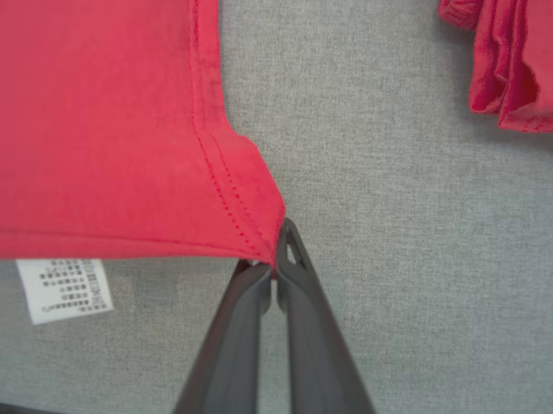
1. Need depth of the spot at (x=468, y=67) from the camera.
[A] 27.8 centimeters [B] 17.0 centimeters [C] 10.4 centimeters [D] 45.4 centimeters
[B]
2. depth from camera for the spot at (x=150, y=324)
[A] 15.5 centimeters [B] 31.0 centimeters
[A]
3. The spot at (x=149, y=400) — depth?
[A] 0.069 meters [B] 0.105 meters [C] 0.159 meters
[C]
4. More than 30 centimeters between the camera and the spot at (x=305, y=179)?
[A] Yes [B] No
[B]
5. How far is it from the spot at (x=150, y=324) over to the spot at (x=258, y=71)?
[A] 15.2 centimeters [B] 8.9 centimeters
[A]
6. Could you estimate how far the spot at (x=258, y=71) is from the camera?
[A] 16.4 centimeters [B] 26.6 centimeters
[A]
